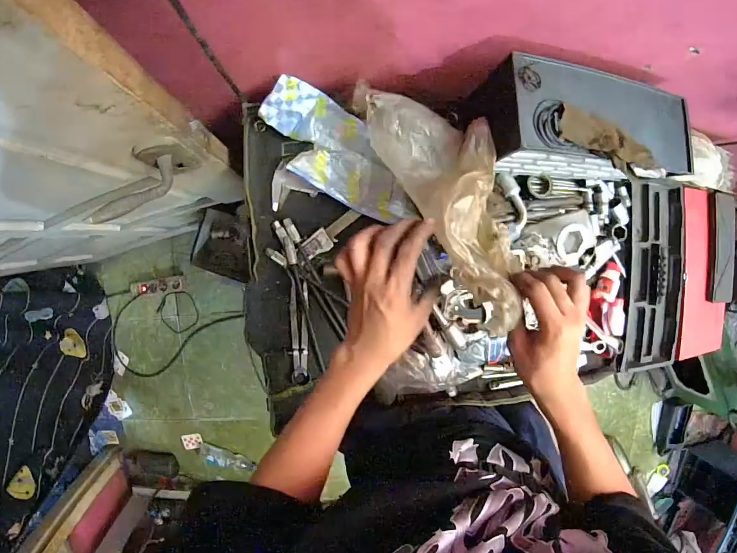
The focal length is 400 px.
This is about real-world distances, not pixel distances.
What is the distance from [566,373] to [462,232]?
179 millimetres

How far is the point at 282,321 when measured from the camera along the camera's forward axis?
58.4cm

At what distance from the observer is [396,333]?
0.399m

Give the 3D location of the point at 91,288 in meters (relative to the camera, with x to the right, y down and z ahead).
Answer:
(-1.022, 0.021, 1.193)

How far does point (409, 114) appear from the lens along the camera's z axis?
1.581 feet

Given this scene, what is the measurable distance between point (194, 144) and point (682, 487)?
2.548 m

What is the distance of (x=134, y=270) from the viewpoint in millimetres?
1302

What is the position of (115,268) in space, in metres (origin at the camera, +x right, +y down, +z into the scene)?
(-0.942, -0.047, 1.253)

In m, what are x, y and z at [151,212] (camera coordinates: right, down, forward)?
(-0.532, -0.163, 0.855)

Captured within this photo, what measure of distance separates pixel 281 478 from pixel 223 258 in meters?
0.751

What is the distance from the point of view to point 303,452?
1.273 ft

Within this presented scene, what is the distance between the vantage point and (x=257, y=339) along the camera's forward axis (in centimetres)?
58.7

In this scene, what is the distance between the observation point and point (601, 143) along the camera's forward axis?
1.264ft

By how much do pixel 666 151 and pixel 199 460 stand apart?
63.47 inches

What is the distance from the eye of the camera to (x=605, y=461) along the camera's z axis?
334mm

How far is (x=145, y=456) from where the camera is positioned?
125.6 centimetres
